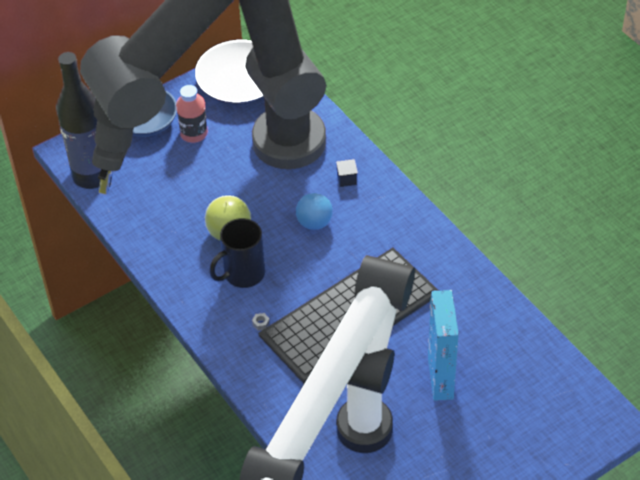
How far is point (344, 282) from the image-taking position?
2.646 metres

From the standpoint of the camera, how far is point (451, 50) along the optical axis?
4.015 m

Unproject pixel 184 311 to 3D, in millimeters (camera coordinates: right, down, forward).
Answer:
(-237, 125, 2636)

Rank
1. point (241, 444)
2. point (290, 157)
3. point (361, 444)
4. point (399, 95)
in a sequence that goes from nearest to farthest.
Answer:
point (361, 444) < point (290, 157) < point (241, 444) < point (399, 95)

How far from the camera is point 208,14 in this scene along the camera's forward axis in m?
2.486

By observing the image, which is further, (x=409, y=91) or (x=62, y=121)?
(x=409, y=91)

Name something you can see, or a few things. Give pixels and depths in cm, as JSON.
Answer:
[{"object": "mug", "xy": [240, 254], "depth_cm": 259.2}, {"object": "box", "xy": [442, 345], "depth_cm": 238.3}]

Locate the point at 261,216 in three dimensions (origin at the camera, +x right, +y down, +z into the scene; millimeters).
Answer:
(-108, -43, 2770)

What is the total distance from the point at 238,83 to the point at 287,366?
68.8 cm

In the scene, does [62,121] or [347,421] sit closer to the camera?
[347,421]

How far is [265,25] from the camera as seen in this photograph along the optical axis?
2576 mm

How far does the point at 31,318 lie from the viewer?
11.439 feet

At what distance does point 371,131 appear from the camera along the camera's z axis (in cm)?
383.5

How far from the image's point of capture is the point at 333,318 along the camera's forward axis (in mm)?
2597

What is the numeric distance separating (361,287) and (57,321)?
1.362m

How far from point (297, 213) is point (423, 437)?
1.630 feet

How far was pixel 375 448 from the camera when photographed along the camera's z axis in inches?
95.81

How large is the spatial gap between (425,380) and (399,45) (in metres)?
1.682
